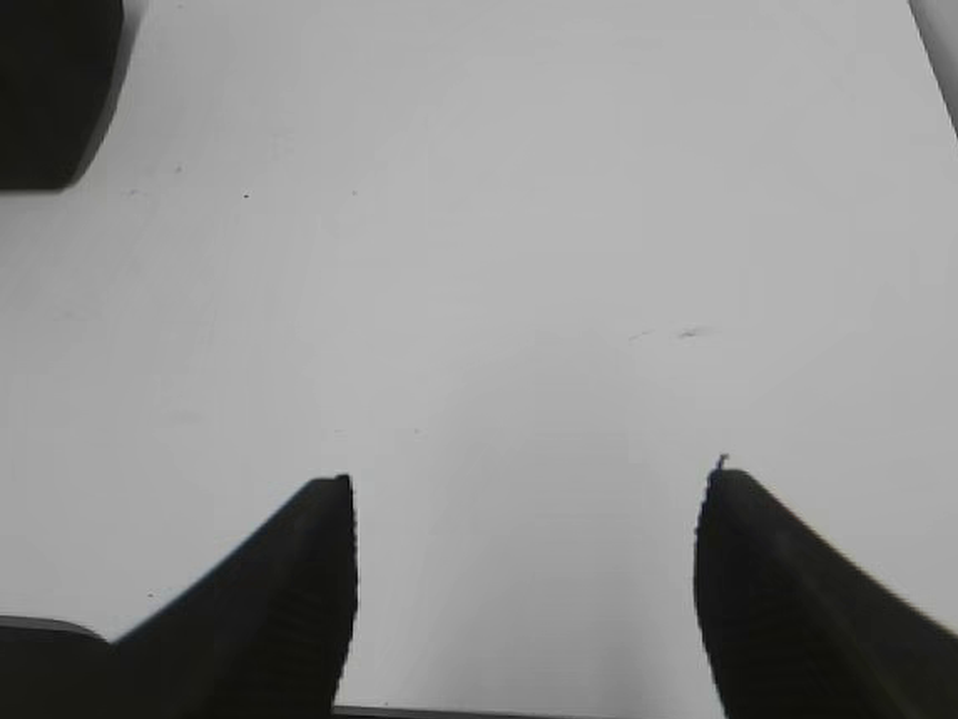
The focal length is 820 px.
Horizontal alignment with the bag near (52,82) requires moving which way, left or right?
Left.
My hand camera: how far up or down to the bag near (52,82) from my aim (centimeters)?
Up 3.6 cm.
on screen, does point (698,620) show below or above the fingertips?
Below.
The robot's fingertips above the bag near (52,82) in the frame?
No.
